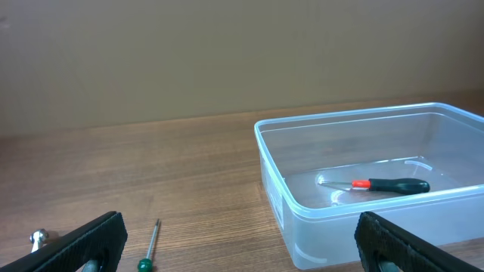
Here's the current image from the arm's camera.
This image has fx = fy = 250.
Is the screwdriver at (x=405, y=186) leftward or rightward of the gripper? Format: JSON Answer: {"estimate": "right"}
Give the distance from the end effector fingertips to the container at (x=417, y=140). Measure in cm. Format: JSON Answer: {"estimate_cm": 41.3}
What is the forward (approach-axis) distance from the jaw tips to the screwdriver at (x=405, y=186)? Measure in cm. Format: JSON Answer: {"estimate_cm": 20.4}
